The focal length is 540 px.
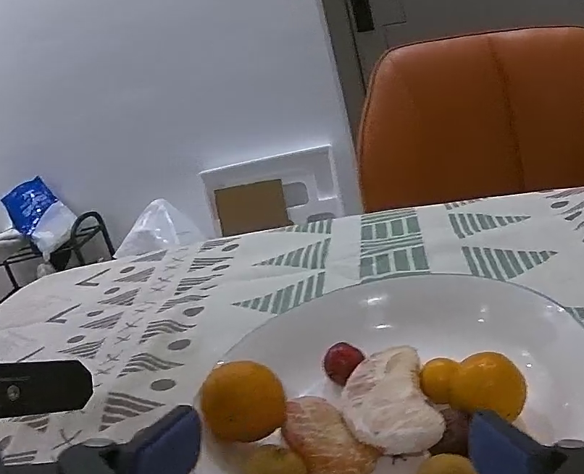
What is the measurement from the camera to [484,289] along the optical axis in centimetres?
30.1

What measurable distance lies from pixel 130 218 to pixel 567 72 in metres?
1.67

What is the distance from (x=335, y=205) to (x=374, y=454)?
157.9cm

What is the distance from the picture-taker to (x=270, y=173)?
180.5cm

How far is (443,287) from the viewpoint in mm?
318

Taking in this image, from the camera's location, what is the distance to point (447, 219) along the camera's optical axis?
0.50m

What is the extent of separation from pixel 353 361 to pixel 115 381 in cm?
17.7

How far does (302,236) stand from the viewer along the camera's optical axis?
0.55 m

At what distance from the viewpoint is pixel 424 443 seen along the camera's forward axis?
21.7cm

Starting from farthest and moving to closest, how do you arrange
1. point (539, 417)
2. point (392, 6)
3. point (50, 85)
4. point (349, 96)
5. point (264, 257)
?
point (50, 85)
point (349, 96)
point (392, 6)
point (264, 257)
point (539, 417)

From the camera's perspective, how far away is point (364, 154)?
698mm

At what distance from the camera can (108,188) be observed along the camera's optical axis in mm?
1976

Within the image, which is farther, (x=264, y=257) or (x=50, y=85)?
(x=50, y=85)

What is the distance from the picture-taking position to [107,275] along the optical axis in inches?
23.67

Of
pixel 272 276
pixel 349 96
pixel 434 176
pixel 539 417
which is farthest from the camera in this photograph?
pixel 349 96

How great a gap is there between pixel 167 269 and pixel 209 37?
4.391 feet

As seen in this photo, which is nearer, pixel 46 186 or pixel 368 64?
pixel 368 64

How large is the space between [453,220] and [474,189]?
263 mm

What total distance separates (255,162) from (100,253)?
739 mm

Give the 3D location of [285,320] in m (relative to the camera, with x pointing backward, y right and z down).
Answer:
(-0.329, -0.004, 0.051)

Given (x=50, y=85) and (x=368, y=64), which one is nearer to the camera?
(x=368, y=64)

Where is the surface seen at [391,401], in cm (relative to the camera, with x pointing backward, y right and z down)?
(-24.6, 4.7, 7.8)

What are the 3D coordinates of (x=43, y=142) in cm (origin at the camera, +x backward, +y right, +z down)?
(-194.6, -97.5, -38.3)
